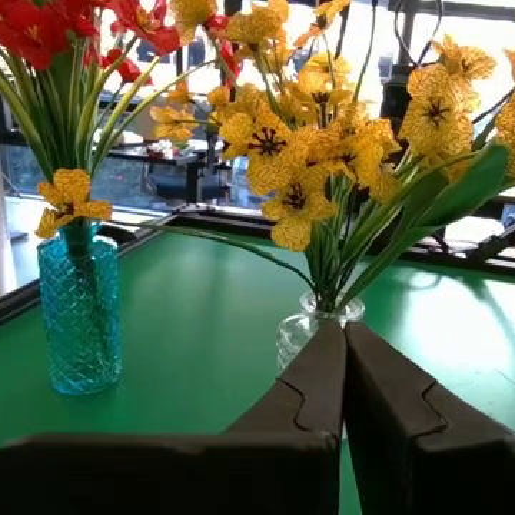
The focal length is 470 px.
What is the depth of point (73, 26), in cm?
23.3
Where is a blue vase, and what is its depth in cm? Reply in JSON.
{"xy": [76, 258], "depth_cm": 32.3}
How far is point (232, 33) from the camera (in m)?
0.244
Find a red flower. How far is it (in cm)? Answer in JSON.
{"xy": [143, 22], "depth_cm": 20.9}
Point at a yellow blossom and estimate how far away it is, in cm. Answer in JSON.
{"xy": [299, 206], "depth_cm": 18.2}
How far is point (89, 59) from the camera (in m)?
0.259
